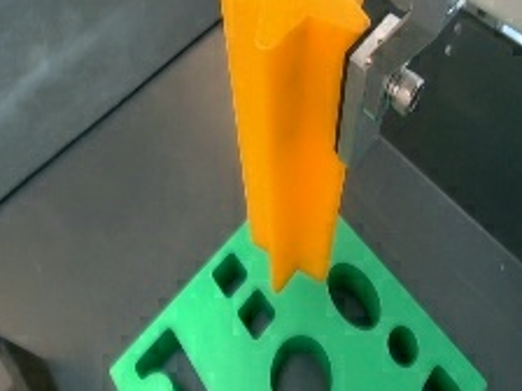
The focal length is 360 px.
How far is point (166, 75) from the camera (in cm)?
50.6
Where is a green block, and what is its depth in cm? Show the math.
Position in the image: (394, 378)
Edges: (133, 343), (450, 343)
Size in the image = 450 - 133 = 317 px
Physical size ≈ 27.1 cm
Depth = focal length * physical size / size in the image = 360 * 27.1 / 317 = 30.8 cm
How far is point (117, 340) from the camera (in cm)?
36.1
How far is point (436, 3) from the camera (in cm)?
8.7
